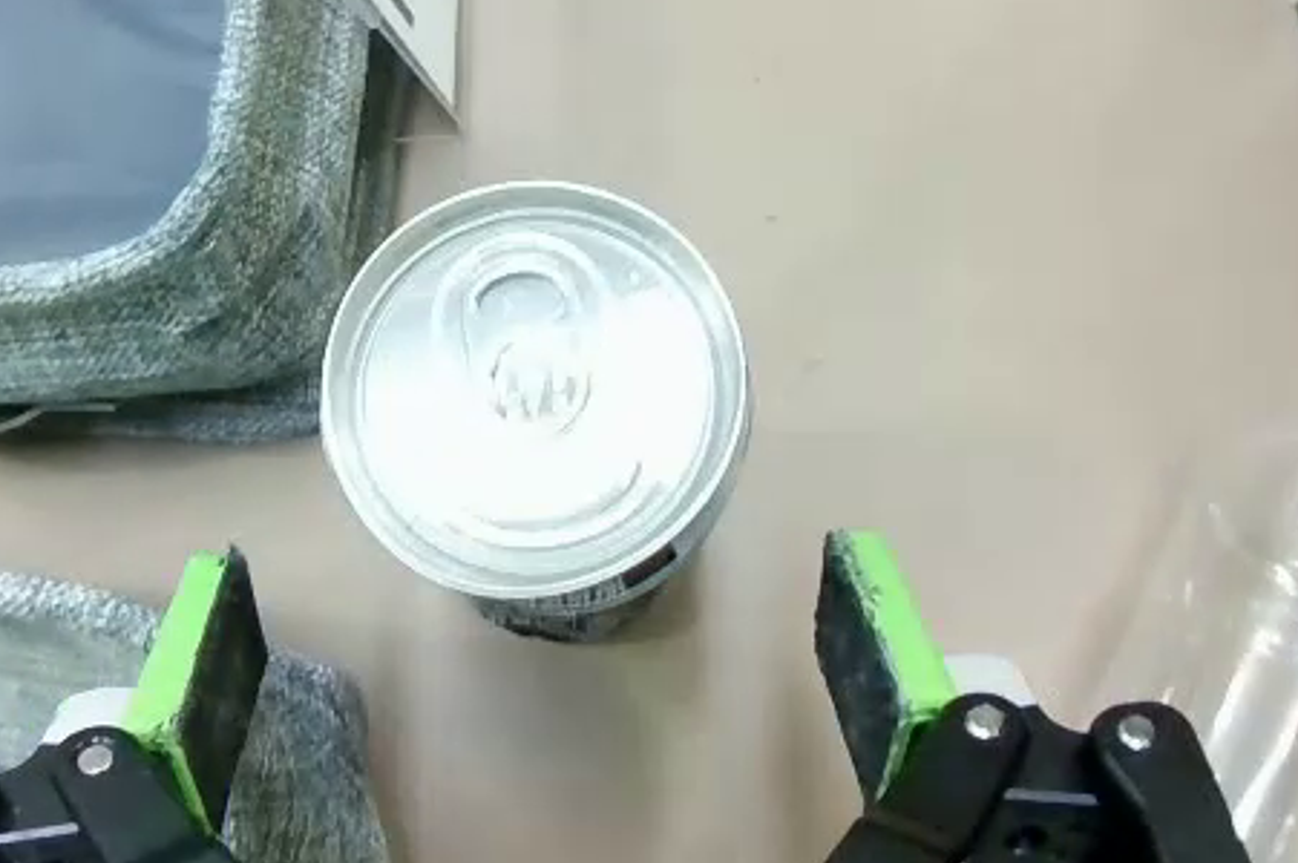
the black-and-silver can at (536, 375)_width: 0.055 metres
